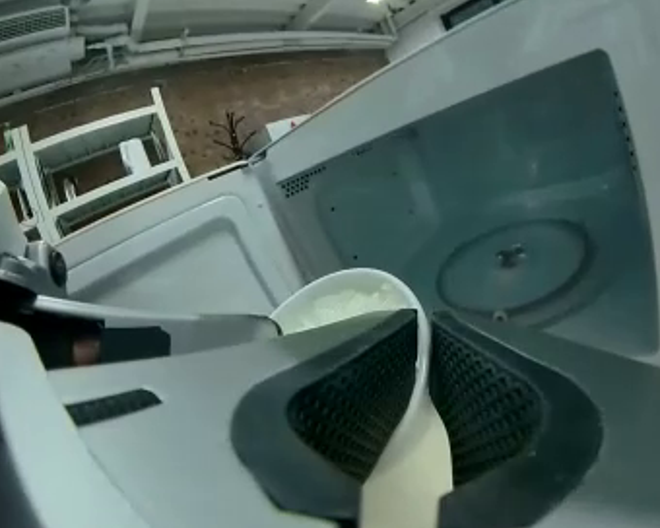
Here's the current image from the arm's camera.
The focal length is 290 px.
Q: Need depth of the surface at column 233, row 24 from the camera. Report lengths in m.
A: 2.651m
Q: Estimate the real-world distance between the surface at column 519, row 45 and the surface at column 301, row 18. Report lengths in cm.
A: 389.6cm
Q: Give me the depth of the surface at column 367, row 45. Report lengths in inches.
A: 143.3in
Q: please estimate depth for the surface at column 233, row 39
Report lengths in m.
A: 2.356m
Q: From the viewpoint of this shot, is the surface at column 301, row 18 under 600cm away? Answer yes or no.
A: yes
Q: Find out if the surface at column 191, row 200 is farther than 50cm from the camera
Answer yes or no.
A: no
